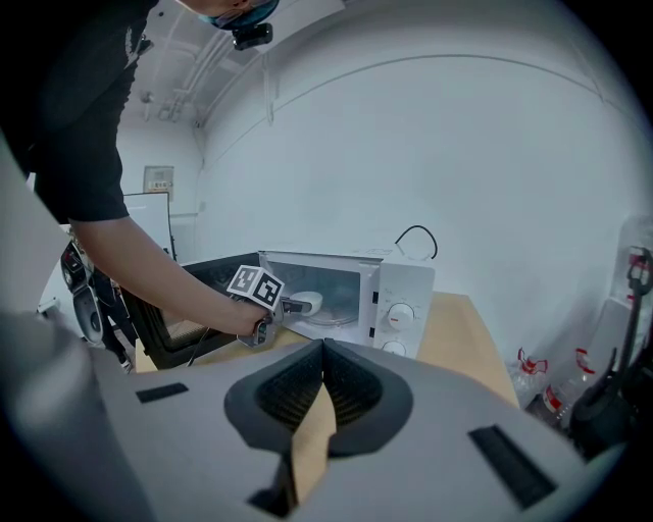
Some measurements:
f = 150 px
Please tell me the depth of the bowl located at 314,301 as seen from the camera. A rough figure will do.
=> About 16 inches.
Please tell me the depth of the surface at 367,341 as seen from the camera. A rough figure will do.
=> About 11 inches.
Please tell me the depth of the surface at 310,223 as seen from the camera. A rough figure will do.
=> About 37 inches.
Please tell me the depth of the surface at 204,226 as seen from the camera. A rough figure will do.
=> About 73 inches.
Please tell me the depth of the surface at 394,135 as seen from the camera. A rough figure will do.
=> About 24 inches.
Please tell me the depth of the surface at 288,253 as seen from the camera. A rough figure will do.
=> About 14 inches.
